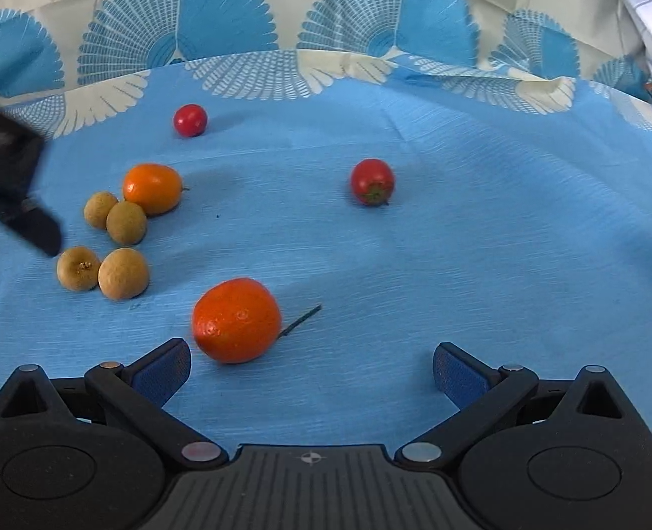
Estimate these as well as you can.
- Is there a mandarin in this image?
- Yes
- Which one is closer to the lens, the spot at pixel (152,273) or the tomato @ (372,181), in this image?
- The spot at pixel (152,273)
